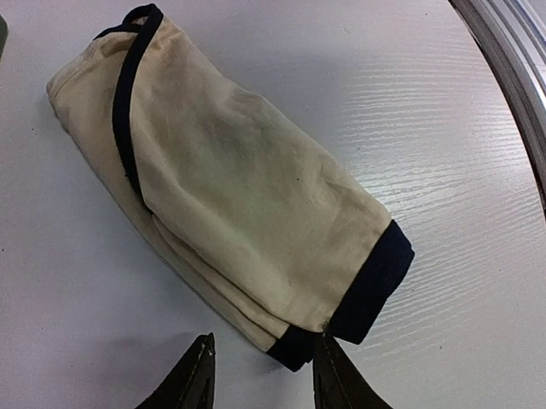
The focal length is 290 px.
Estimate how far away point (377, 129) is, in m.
0.142
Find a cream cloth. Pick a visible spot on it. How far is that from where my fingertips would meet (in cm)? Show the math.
Where the fingertips would meet: at (264, 349), depth ≈ 9.3 cm
Cream cloth: at (234, 195), depth ≈ 12.1 cm
Forward = object depth - fingertip depth = 12.1 - 9.3 = 2.8 cm
Right of the fingertips ≈ -1.3 cm
Down from the fingertips ≈ -5.4 cm
Total distance = √(forward² + right² + down²) = √(2.8² + (-1.3)² + (-5.4)²) = 6.2 cm
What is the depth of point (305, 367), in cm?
11.7
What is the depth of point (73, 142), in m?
0.144
